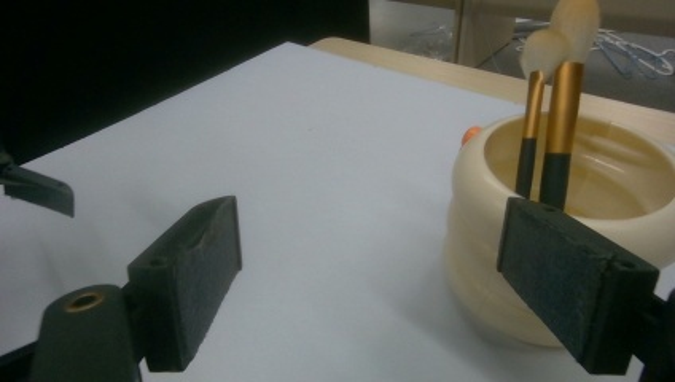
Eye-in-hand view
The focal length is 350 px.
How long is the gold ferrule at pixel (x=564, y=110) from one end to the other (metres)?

around 0.044 m

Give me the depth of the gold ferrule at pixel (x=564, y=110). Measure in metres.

around 0.175 m

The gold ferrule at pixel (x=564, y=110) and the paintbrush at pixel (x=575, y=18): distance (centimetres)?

around 4.3 cm

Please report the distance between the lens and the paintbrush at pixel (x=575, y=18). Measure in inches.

around 6.5 in

